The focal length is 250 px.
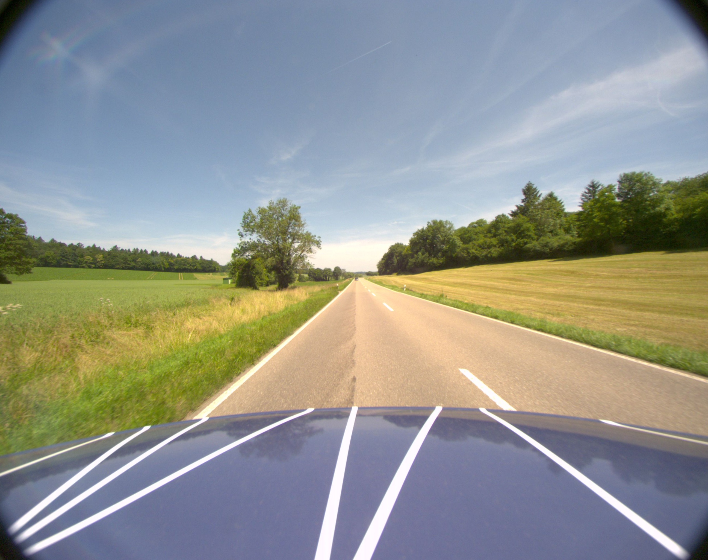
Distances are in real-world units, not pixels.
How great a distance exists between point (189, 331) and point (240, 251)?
2025 inches

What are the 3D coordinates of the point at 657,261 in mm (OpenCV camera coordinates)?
(44795, -3169, 36899)

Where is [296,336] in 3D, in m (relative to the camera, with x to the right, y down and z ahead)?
(-1.83, 1.64, 7.68)

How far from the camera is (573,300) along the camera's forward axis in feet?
70.2

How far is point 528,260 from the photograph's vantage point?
72.1 m

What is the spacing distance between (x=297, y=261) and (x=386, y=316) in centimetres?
4855

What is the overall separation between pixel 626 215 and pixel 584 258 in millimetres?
11060

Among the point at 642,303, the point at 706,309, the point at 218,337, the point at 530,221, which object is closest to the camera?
the point at 218,337

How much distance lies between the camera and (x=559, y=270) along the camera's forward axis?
44.2 m

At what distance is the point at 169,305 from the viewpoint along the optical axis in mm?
17263

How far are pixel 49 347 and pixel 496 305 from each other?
24.8 metres

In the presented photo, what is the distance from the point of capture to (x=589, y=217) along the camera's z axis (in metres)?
60.0

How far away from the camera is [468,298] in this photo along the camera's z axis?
28.5 meters

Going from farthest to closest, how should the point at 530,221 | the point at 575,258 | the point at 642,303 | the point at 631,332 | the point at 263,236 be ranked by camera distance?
1. the point at 530,221
2. the point at 575,258
3. the point at 263,236
4. the point at 642,303
5. the point at 631,332

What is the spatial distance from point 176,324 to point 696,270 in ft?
170

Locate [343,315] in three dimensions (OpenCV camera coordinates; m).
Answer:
(-0.57, 1.55, 11.75)

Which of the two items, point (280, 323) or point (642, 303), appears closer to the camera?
point (280, 323)

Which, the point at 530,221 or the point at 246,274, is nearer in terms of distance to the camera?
the point at 246,274

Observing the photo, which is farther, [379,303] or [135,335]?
[379,303]

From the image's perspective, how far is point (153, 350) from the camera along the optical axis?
7320 millimetres

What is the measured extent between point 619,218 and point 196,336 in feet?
254

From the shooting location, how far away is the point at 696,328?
35.5 ft

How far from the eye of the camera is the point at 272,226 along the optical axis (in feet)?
173
